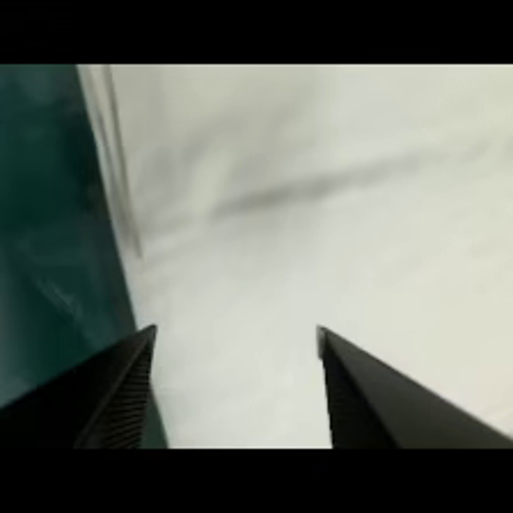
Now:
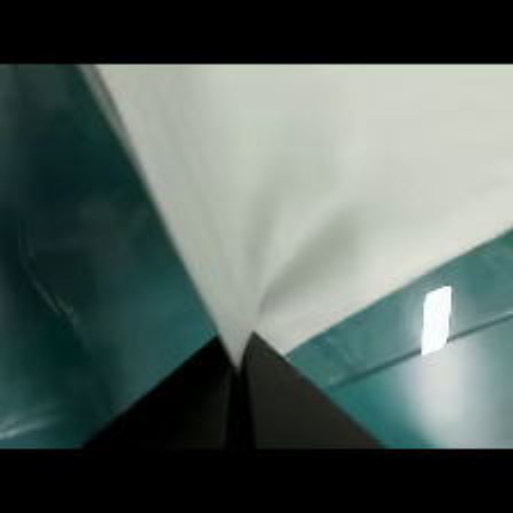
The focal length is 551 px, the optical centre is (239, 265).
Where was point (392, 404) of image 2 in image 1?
out of view
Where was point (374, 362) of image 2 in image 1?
out of view
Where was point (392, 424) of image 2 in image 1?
out of view
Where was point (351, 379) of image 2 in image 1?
out of view
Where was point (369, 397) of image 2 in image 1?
out of view
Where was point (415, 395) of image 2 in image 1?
out of view
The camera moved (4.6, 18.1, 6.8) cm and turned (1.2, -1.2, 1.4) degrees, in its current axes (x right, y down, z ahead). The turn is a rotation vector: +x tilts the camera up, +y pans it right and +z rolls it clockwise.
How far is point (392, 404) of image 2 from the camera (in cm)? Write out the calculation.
In image 1: out of view, so can't triangulate
Depth ~ 36.9 cm
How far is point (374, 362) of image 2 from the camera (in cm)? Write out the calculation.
In image 1: out of view, so can't triangulate
Depth ~ 35.1 cm
